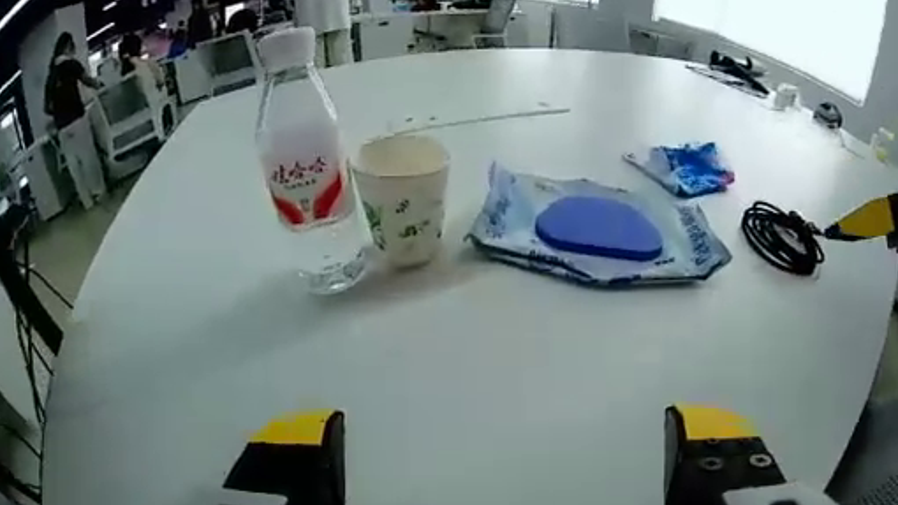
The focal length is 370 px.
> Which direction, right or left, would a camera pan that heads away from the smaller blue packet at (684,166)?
left
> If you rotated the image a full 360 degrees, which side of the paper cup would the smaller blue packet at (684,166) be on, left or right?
right
